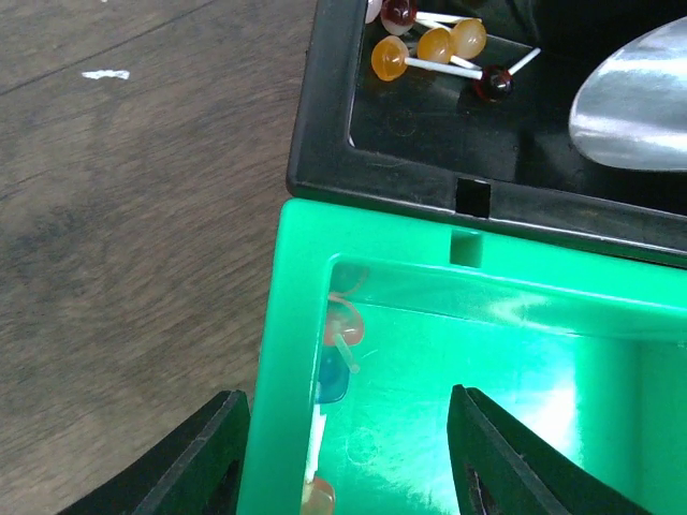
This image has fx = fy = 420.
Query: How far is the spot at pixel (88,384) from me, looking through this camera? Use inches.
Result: 5.3 inches.
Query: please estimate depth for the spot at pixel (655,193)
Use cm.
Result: 17.9 centimeters.
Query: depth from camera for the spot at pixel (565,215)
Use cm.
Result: 8.3 centimeters.
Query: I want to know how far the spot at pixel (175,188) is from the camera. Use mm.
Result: 148 millimeters.
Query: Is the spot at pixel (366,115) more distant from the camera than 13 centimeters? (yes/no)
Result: Yes.
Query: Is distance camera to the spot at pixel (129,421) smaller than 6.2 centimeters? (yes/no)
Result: No.
